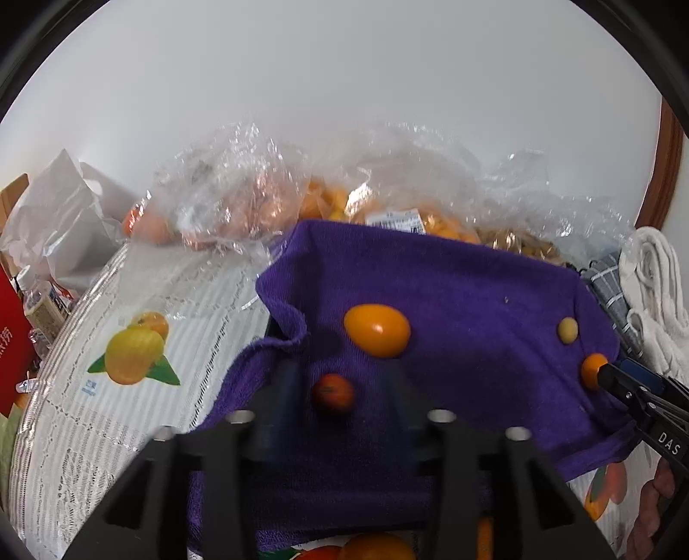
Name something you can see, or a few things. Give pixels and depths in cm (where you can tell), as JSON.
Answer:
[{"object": "tablecloth", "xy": [141, 353], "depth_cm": 14.6}, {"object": "oval orange kumquat", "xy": [377, 330], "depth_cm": 15.2}, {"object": "purple towel", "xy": [451, 293], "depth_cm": 21.9}, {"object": "white bag", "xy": [60, 224]}, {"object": "small red fruit", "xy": [332, 394], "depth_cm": 12.6}, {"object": "red box", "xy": [12, 344]}]

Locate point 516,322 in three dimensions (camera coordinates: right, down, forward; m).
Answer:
(0.159, 0.022, 0.201)

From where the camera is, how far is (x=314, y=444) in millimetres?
121

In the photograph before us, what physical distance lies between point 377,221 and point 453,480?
0.234 meters

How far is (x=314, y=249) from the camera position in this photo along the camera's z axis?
0.682 feet

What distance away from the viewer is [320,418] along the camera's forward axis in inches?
5.20

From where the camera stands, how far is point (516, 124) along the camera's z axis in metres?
0.242

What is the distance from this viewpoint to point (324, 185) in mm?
250

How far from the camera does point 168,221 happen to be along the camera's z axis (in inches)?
8.36

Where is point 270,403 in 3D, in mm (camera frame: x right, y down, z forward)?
(-25, 37, 87)

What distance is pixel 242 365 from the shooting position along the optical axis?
0.379ft

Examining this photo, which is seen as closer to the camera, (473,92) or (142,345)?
(142,345)

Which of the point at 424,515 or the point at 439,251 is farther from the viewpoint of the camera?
the point at 439,251

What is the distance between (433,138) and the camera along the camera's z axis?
0.246 m

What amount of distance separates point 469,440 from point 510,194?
30.3 cm

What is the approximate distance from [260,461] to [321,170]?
265 millimetres

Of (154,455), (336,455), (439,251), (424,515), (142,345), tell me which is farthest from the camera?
(439,251)

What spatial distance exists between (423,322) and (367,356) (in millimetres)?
56
